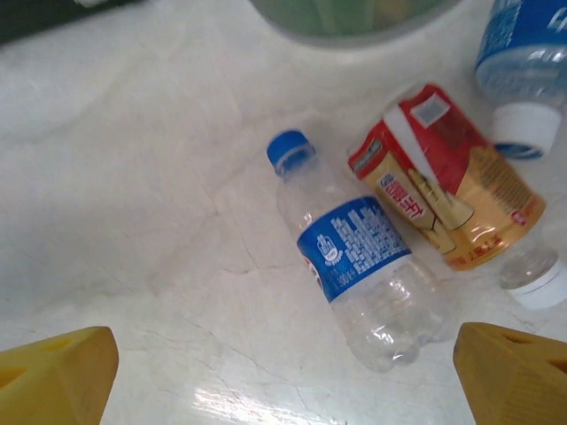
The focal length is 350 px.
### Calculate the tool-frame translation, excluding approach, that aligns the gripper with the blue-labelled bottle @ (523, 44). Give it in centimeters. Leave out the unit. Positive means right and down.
+11.8, -7.2

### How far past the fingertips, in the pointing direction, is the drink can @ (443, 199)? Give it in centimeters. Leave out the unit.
9.1

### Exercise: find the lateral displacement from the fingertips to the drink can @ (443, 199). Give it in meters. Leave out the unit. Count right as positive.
+0.080

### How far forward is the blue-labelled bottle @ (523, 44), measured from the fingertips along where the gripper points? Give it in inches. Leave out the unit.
4.8

